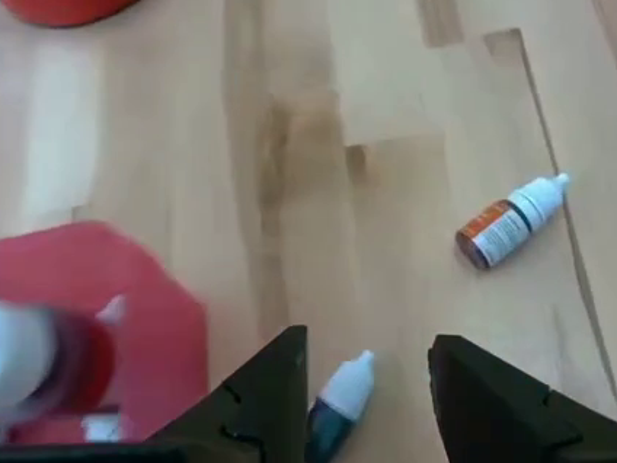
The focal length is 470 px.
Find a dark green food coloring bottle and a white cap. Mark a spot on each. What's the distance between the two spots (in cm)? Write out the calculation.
Dark green food coloring bottle: at (338, 411), depth: about 17.8 cm
White cap: at (536, 200), depth: about 17.8 cm
Gap across the image: about 11.0 cm
Depth gap = 17.8 - 17.8 = 0.0 cm
Total distance = sqrt(gap across the image^2 + depth gap^2) = sqrt(11.0^2 + 0.0^2) = 11.0 cm
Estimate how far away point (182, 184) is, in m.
0.235
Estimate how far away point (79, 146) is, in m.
0.256
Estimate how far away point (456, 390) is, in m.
0.088
